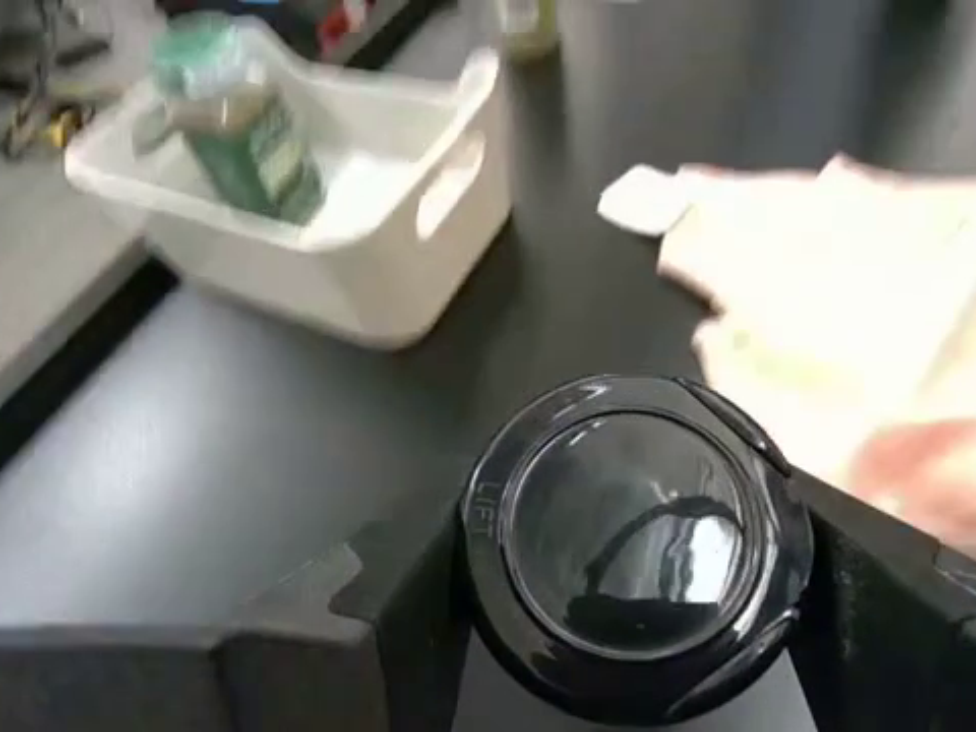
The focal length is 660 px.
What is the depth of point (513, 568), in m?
0.080
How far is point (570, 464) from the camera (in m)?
0.086
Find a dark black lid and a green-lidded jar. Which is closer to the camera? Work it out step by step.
Dark black lid: at (639, 535), depth ≈ 8.0 cm
Green-lidded jar: at (232, 120), depth ≈ 32.5 cm
Depths: 8.0 < 32.5
Closer: dark black lid
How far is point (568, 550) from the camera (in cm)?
8.1
